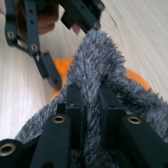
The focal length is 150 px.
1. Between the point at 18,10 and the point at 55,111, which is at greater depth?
The point at 18,10.
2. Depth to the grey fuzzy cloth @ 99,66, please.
9.0 centimeters.
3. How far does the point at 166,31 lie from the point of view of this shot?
36.5 centimeters.
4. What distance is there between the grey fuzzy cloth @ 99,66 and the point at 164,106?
4.8 centimeters.
